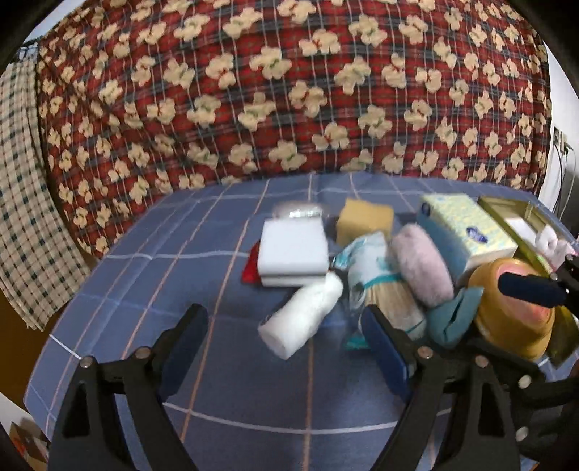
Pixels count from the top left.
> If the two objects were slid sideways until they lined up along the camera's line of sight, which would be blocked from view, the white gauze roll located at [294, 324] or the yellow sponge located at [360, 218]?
the yellow sponge
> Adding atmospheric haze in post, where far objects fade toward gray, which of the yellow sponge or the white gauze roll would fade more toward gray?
the yellow sponge
